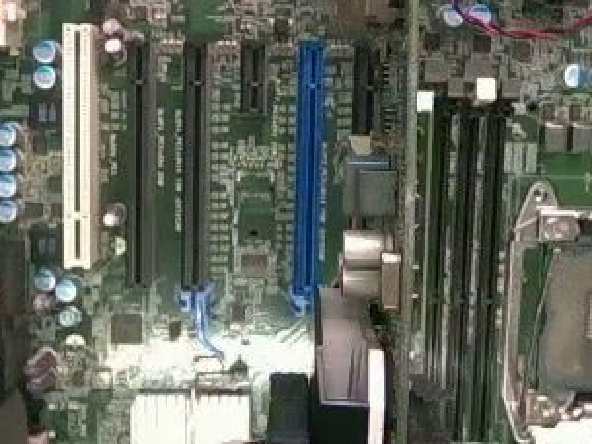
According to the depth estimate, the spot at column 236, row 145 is 0.282 m from the camera.
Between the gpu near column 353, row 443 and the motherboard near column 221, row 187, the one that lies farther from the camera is the motherboard.
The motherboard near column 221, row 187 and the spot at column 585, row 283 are 0.143 m apart.
